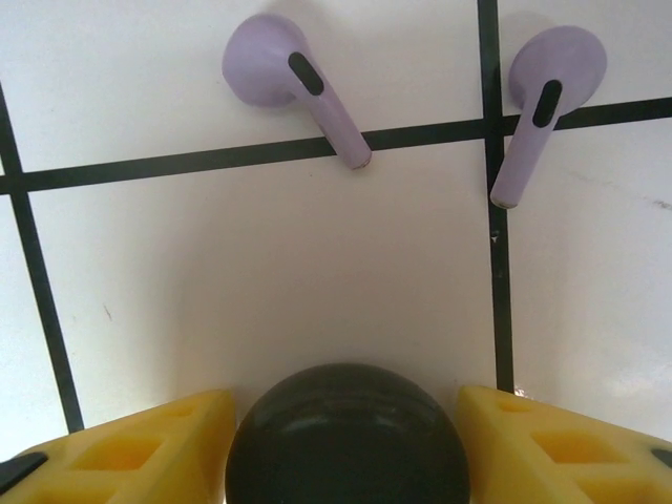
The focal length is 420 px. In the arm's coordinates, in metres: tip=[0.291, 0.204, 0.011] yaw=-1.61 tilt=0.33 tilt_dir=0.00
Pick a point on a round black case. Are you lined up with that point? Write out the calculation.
Round black case: at (347, 442)
Spot straight below the gripper: (344, 409)
Gap right in the image ≈ 0.000 m
Gap up in the image ≈ 0.003 m
Image right, in the arm's axes = (cos(yaw), sin(yaw)) = (cos(-1.61), sin(-1.61)) = (-0.039, -0.999)
Image up, in the arm's axes = (-sin(yaw), cos(yaw)) = (0.999, -0.039)
Move = gap right * image right + gap up * image up = 0.000 * (-0.039, -0.999) + 0.003 * (0.999, -0.039) = (0.003, 0.000) m
Target = tip + move = (0.291, 0.204) + (0.003, 0.000) = (0.294, 0.204) m
Distance to move = sqrt(0.003^2 + 0.000^2) = 0.003 m
Lined up (within 0.02 m)? 0.003 < 0.02, so yes
